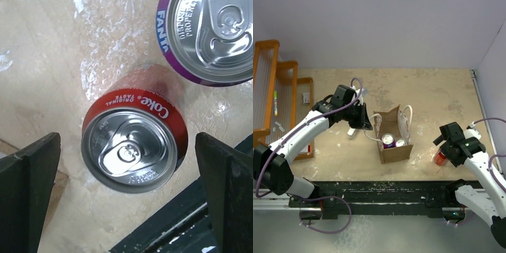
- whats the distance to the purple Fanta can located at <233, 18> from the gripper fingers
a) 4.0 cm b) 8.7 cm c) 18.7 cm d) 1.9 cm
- b
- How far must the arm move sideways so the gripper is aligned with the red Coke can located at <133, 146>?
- right by 0.3 cm
